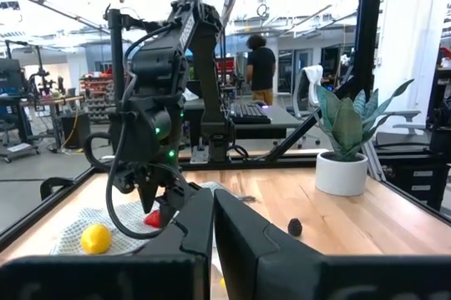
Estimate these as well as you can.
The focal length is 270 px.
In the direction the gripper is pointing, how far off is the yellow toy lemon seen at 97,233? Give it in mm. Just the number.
242
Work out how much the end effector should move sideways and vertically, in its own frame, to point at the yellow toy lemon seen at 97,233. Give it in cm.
left by 14.7; down by 19.8
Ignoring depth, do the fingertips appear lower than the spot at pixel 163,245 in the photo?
no
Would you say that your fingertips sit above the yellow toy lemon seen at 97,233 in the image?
yes
